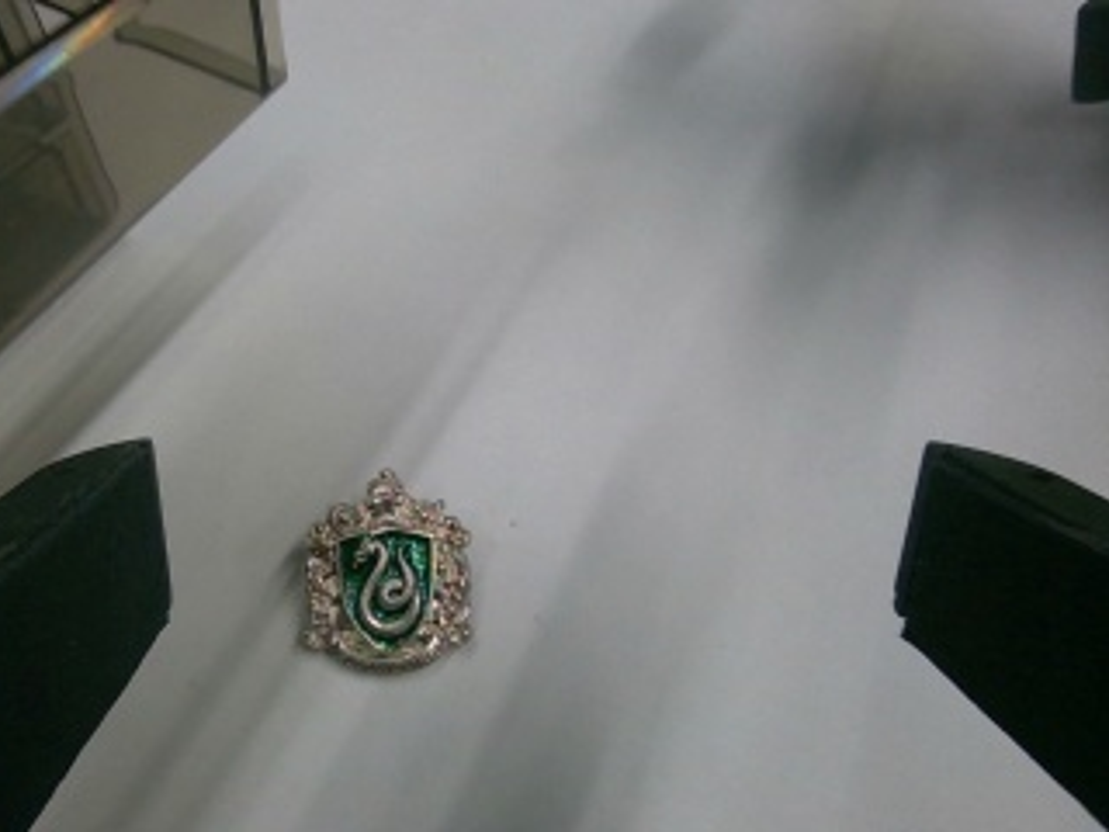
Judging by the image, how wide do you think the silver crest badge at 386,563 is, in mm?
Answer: 32 mm
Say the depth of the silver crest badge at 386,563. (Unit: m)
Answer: 0.151 m
